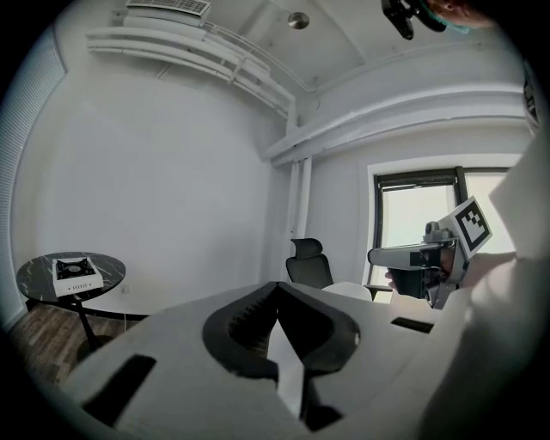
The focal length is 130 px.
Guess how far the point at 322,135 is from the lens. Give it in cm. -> 116.9cm from the camera.
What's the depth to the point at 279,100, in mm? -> 1433mm from the camera.
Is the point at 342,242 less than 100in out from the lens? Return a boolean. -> true
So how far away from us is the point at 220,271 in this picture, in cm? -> Roughly 136.1cm from the viewpoint.
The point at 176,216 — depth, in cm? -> 108.9cm from the camera.
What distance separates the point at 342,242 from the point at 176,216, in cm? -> About 167.8cm apart.
